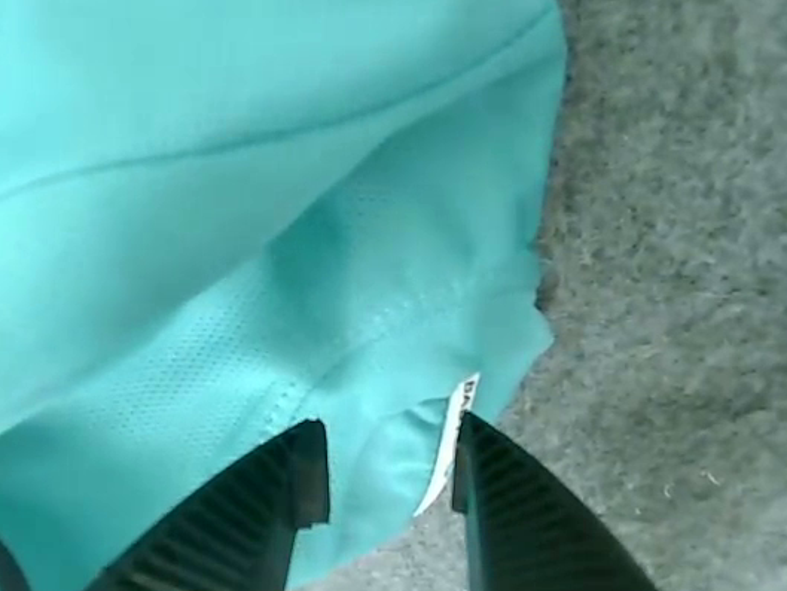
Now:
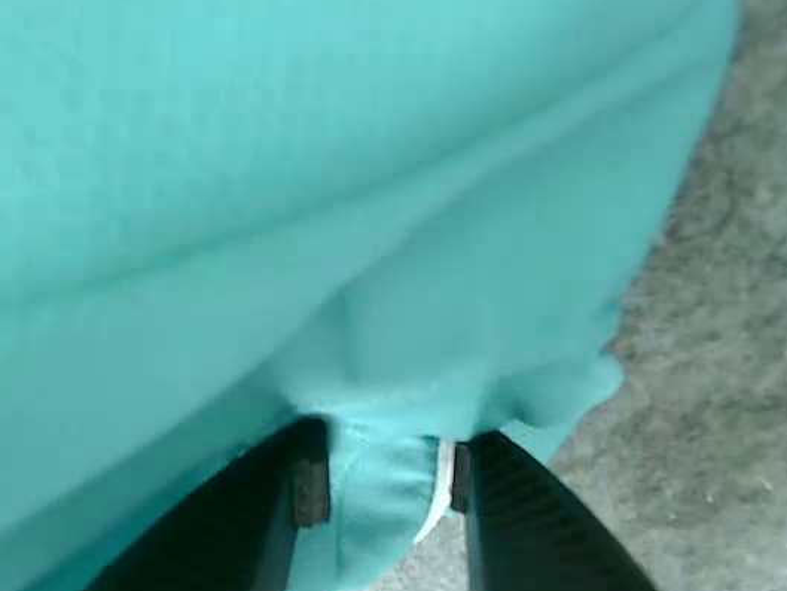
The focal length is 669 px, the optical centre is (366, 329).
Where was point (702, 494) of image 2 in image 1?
[660, 490]
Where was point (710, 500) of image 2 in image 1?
[668, 497]
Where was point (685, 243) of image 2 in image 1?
[607, 262]
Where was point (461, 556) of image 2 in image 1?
[459, 544]
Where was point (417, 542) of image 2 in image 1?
[419, 524]
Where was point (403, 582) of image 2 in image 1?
[410, 569]
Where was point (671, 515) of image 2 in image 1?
[636, 511]
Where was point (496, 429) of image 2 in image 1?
[477, 413]
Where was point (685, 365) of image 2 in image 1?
[624, 365]
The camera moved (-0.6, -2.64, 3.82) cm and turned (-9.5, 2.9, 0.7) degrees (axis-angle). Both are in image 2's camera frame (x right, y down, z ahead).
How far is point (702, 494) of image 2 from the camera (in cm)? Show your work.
Match in image 1: (660, 490)
Lens distortion: small
With the camera's turn undone = (660, 490) rotated by (9.5, -2.9, -0.7) degrees = (615, 371)
Shift in y = 371 - 494 = -123 px
Pixels from centre = 371 - 329 = 42 px
Depth = (focal length * move down - pixels from centre * move ahead) / shift = (669 * (-2.64) - 42 * 3.82) / (-123) = (-1766.16 - 160.44) / (-123) = -1926.6 / (-123) = 15.7 cm
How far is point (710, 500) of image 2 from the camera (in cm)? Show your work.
Match in image 1: (668, 497)
Lens distortion: small
With the camera's turn undone = (668, 497) rotated by (9.5, -2.9, -0.7) degrees = (622, 377)
Shift in y = 377 - 500 = -123 px
Pixels from centre = 377 - 329 = 48 px
Depth = (focal length * move down - pixels from centre * move ahead) / shift = (669 * (-2.64) - 48 * 3.82) / (-123) = (-1766.16 - 183.36) / (-123) = -1949.52 / (-123) = 15.8 cm
